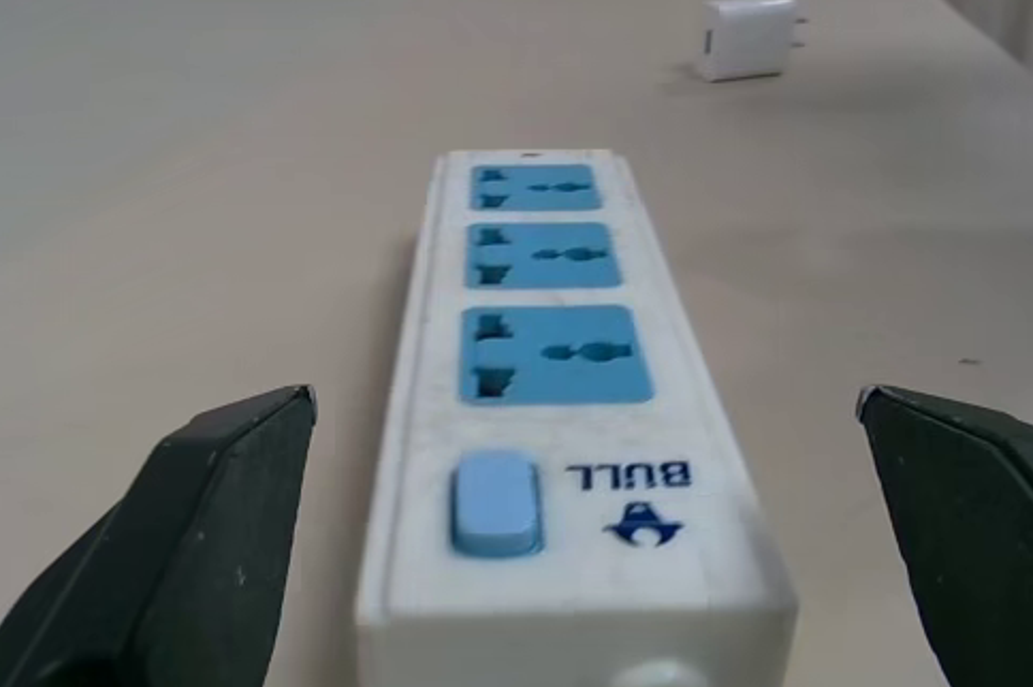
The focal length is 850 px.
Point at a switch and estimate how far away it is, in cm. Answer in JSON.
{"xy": [498, 523], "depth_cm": 11.8}
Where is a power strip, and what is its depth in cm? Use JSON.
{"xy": [575, 566], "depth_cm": 11.6}
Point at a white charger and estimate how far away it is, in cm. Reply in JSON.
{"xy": [750, 30], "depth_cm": 40.5}
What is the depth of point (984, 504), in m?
0.078
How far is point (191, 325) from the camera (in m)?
0.231
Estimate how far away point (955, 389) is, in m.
0.201
